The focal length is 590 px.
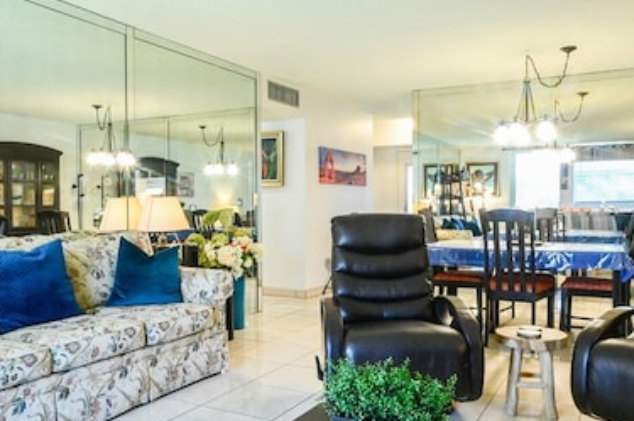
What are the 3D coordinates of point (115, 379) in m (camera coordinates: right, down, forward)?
(-1.06, 0.89, 3.02)

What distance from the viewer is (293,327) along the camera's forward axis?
5.39 meters

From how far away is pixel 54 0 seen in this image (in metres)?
4.07

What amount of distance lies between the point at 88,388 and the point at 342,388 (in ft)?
5.76

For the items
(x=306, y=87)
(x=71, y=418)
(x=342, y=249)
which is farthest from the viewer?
(x=306, y=87)

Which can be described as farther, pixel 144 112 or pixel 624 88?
pixel 624 88

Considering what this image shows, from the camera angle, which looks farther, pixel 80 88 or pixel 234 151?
pixel 234 151

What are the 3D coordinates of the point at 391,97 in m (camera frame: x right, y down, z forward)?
(0.95, -1.44, 7.68)

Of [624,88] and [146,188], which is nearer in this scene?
[146,188]

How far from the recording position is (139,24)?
463cm

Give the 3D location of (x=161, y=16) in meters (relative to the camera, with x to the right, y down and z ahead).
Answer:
(-1.15, -1.43, 4.42)

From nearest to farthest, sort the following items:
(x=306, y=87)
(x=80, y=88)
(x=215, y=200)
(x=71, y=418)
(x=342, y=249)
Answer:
(x=71, y=418), (x=342, y=249), (x=80, y=88), (x=215, y=200), (x=306, y=87)

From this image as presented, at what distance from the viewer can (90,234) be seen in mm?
4192

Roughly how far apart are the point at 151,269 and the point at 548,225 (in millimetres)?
3933

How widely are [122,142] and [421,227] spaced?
247 cm

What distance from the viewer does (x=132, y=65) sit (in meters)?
4.75

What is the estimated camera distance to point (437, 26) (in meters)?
4.69

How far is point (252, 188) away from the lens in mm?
6327

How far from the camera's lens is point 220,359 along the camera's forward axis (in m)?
3.82

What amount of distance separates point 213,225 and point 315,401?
8.86ft

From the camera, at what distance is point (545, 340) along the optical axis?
2974 millimetres

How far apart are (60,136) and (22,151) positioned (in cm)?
33

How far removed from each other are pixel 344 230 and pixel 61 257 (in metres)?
1.67
